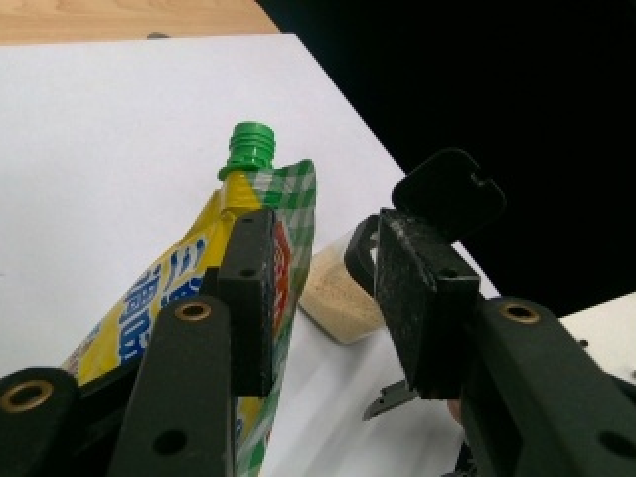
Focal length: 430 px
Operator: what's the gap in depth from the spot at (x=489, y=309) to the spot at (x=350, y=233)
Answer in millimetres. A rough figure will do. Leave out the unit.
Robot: 301
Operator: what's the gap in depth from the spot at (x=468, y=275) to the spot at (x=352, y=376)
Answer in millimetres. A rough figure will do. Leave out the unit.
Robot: 303
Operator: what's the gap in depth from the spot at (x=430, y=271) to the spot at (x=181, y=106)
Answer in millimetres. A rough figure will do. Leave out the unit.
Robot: 316
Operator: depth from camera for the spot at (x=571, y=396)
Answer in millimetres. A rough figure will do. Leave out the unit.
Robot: 57
